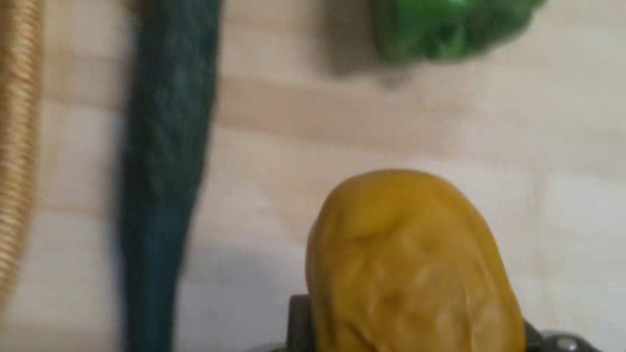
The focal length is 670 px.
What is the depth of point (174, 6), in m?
0.271
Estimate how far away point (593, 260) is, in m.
0.302
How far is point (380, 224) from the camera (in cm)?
15.2
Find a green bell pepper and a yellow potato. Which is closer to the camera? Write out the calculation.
Green bell pepper: at (444, 3), depth ≈ 25.4 cm
Yellow potato: at (420, 329), depth ≈ 13.9 cm
Depths: 13.9 < 25.4
Closer to the camera: yellow potato
